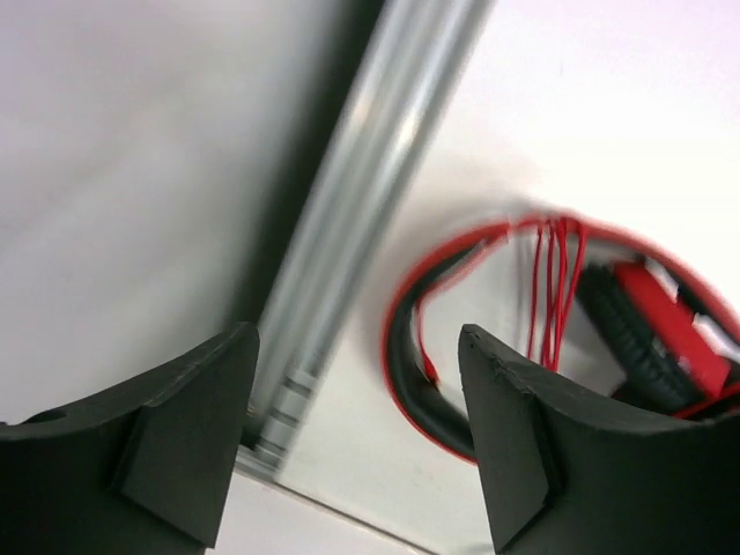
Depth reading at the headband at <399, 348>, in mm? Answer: 282mm
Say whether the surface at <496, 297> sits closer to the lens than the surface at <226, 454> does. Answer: no
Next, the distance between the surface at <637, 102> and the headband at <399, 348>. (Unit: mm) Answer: 210mm
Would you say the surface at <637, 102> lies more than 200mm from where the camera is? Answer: yes
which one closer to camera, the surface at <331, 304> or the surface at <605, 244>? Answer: the surface at <605, 244>
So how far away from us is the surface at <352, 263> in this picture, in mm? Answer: 330mm
